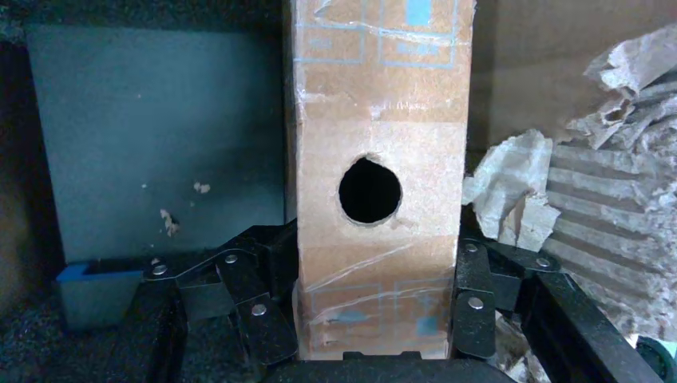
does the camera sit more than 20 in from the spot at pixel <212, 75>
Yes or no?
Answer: no
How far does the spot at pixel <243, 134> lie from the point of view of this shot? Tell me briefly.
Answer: The camera sees the spot at pixel <243, 134> at a depth of 10.2 in.
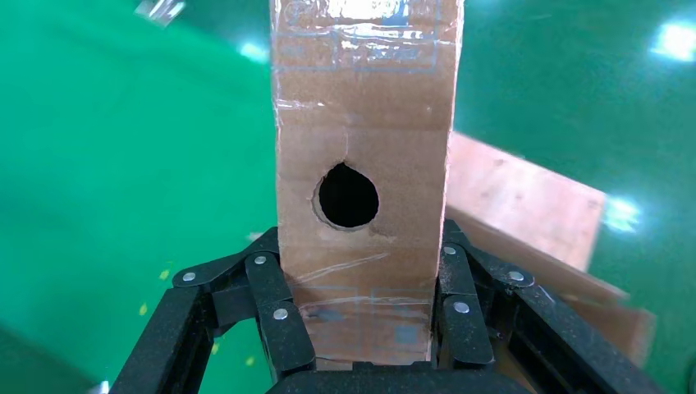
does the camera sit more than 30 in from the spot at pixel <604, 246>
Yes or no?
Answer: no
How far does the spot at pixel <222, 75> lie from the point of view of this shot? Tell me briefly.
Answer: The camera sees the spot at pixel <222, 75> at a depth of 23.5 in.
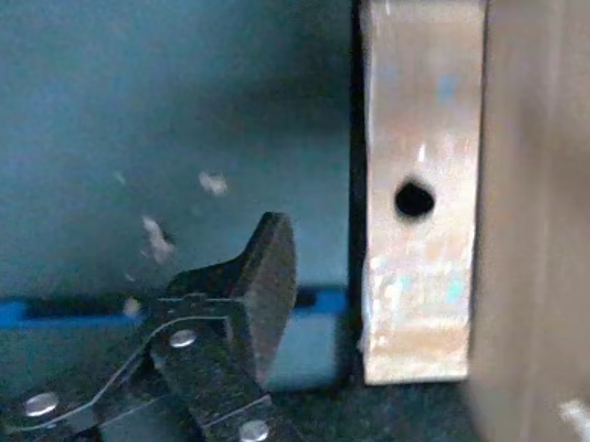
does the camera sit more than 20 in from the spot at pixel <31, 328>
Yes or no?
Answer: no
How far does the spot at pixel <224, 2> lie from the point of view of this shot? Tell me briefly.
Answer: The camera sees the spot at pixel <224, 2> at a depth of 11.5 in.
